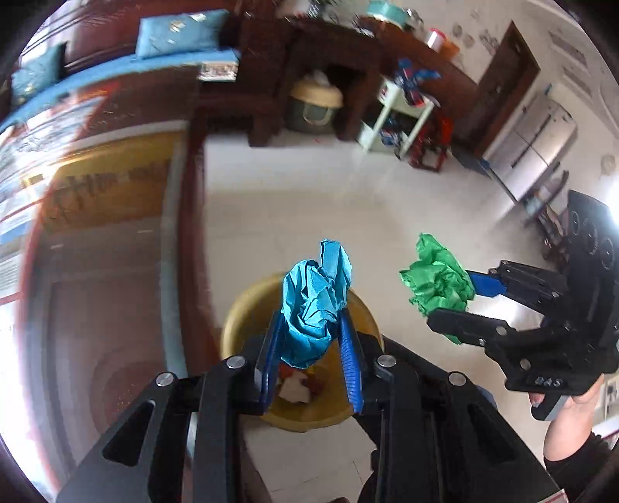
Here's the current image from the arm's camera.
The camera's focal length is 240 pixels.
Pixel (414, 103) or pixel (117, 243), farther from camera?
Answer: pixel (414, 103)
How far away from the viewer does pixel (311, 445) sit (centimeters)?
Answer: 49.8
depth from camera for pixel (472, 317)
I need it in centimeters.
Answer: 11.9
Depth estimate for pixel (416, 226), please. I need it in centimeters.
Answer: 114.8
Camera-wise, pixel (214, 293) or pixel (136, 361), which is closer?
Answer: pixel (136, 361)
